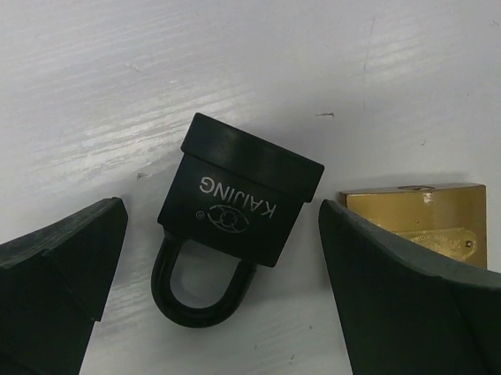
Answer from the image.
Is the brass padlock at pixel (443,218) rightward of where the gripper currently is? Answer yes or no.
Yes

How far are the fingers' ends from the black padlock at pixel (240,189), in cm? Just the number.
1.8

